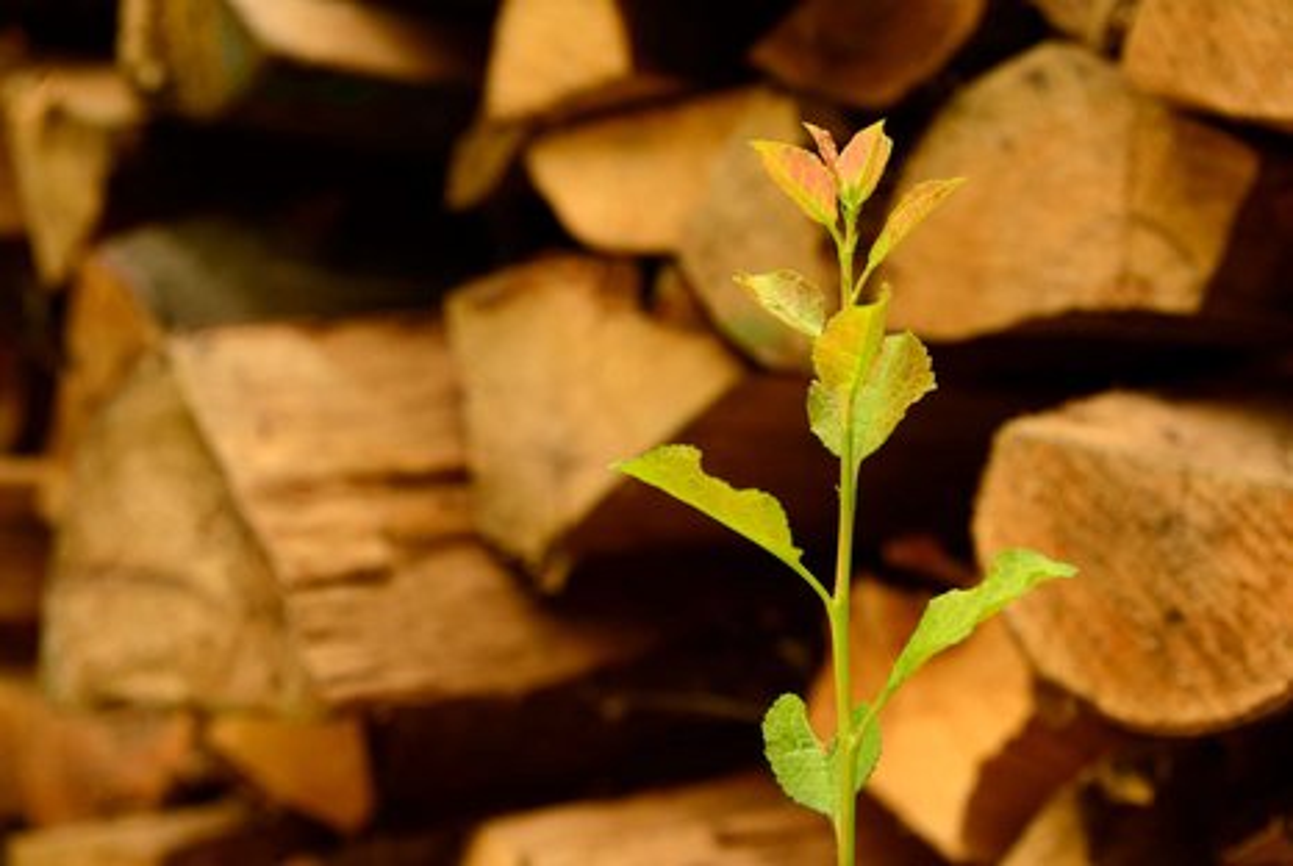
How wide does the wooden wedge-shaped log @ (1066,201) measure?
about 15.0 centimeters
